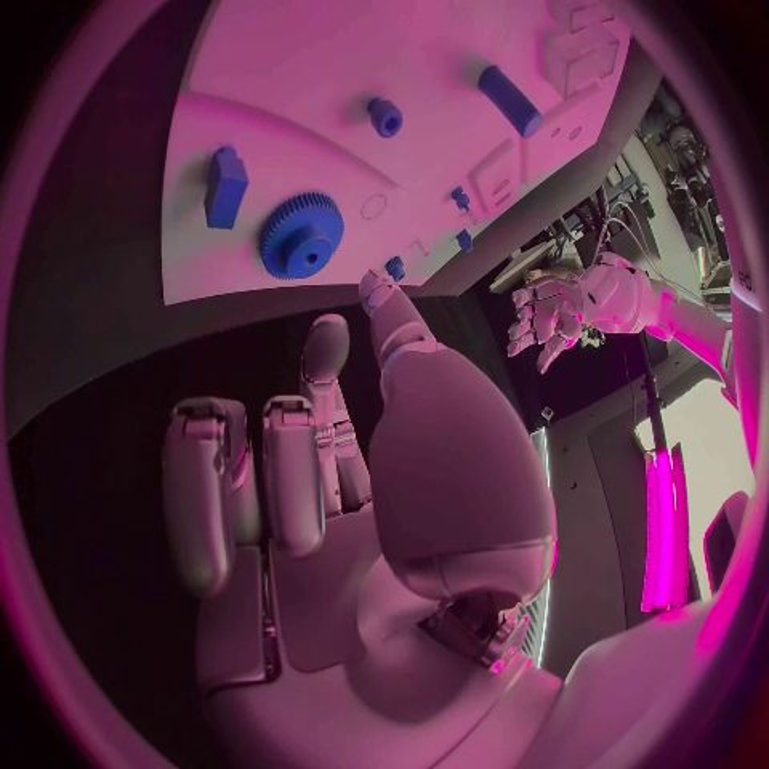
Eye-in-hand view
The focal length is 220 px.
### narrower than 4.5 cm, the gear at 301,236? Yes or no?
no

### How far away does the gear at 301,236 sit from the point where this was shot?
about 11.7 cm

### Range to the blue block at 226,183?
about 5.6 cm

